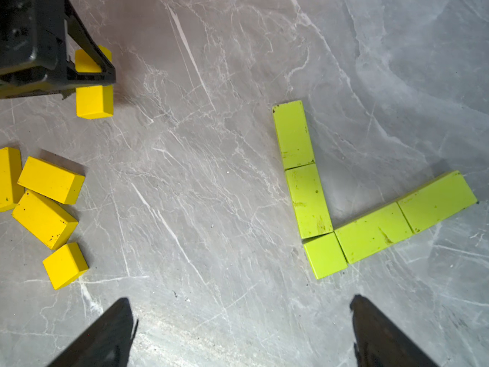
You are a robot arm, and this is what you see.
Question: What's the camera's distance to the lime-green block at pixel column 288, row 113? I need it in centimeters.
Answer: 24.6 centimeters

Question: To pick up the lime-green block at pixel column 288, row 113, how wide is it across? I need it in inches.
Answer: 1.2 inches

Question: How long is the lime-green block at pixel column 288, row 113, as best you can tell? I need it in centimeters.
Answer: 6.0 centimeters

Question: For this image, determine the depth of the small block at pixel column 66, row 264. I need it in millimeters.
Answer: 245 millimeters

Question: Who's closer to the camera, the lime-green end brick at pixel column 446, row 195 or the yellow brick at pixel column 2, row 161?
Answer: The lime-green end brick

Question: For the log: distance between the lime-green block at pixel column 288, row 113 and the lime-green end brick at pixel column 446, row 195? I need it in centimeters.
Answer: 15.6 centimeters

